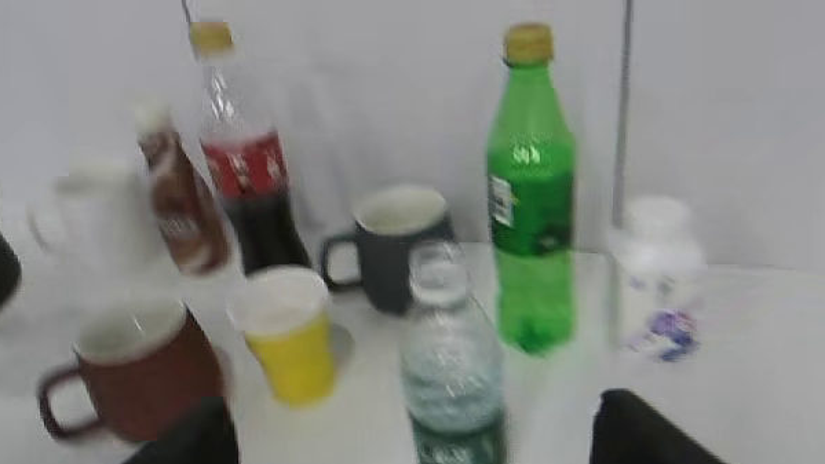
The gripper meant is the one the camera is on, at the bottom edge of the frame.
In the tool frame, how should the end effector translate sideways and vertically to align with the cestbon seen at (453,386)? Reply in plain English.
Go 0.022 meters to the right and 0.110 meters down.
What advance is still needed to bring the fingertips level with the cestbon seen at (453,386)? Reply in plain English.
The cestbon seen at (453,386) is 0.202 meters ahead.
